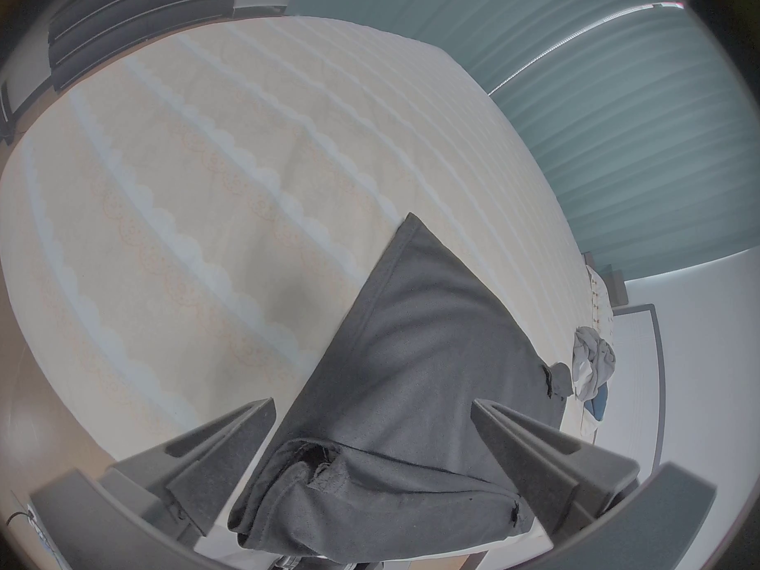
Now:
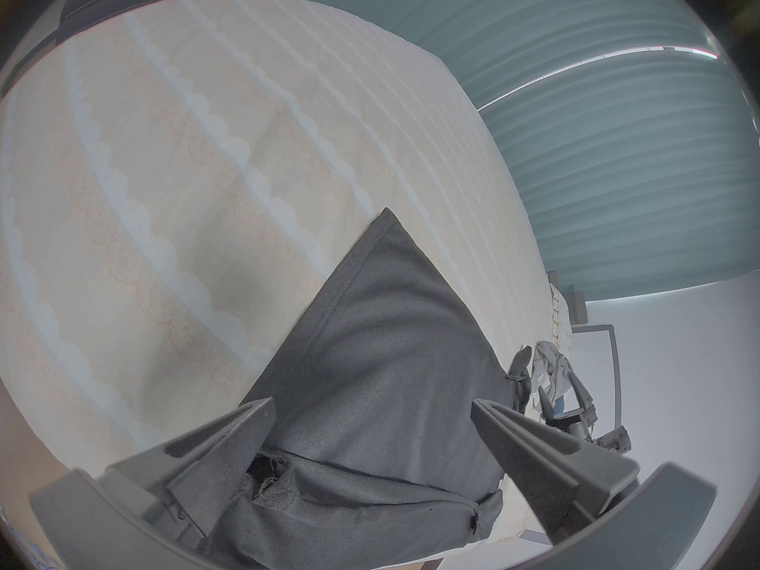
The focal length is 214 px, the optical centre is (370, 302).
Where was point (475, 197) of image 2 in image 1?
[497, 186]
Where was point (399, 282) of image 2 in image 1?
[429, 282]
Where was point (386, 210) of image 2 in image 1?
[410, 215]
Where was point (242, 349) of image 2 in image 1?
[294, 354]
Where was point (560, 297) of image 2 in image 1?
[598, 279]
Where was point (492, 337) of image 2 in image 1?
[527, 327]
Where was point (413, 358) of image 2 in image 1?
[448, 352]
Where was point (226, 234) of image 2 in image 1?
[270, 255]
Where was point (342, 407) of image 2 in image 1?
[384, 400]
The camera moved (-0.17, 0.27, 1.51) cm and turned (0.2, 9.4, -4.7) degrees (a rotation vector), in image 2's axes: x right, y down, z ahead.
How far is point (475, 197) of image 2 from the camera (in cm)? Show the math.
Same point in image 1: (497, 186)
Lens distortion: too large to triangulate
Depth by eye ≈ 38.5 cm
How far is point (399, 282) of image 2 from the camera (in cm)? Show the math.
Same point in image 1: (429, 282)
Lens distortion: small
Corrected for the turn = (429, 282) rotated by (-0.2, -9.4, 4.7) degrees = (394, 287)
Parallax in x = 394 - 399 = -5 px, too small to triangulate
Depth by eye ≈ 19.5 cm
